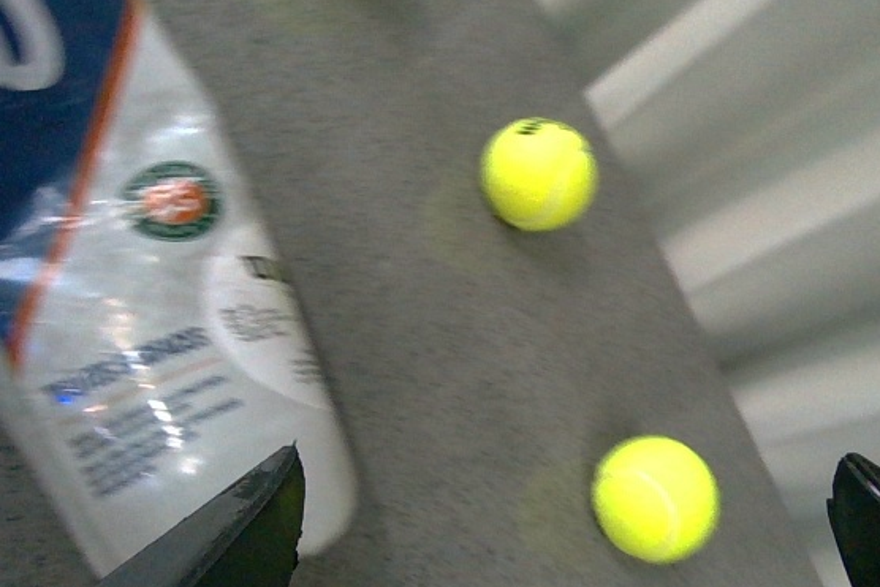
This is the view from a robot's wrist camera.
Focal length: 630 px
Specify the displacement of the fingertips to the ball located at (656, 497), resolved along the gripper's left-right, up-down and forward-back axes. Report lengths in centimetres.
Answer:
Right 7.0 cm; down 17.6 cm; forward 16.9 cm
